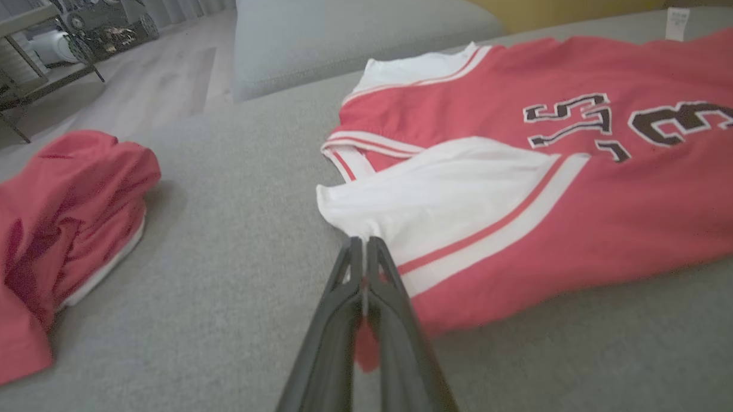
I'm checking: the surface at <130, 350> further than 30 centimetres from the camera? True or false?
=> false
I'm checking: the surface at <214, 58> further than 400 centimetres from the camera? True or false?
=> false
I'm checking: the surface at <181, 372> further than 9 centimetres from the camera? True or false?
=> true
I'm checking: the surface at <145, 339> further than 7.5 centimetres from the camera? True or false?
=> true
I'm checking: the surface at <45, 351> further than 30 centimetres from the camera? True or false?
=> false
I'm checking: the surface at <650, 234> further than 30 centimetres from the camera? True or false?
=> false
